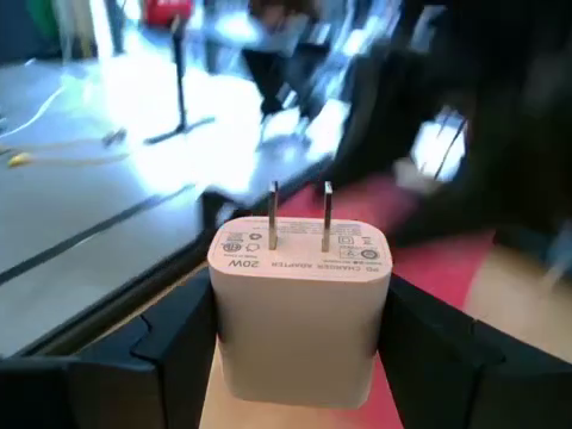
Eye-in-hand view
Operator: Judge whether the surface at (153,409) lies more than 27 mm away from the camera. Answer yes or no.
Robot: Yes
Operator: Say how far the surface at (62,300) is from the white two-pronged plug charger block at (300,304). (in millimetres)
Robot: ~1614 mm
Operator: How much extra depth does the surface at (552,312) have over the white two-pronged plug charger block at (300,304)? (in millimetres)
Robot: ~314 mm
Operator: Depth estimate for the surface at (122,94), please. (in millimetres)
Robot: ~3478 mm
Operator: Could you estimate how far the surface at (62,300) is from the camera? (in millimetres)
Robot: ~1413 mm
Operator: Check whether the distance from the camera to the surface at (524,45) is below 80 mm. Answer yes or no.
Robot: No
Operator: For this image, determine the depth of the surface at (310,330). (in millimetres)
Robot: ~91 mm
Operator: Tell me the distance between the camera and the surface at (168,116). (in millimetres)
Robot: ~3096 mm
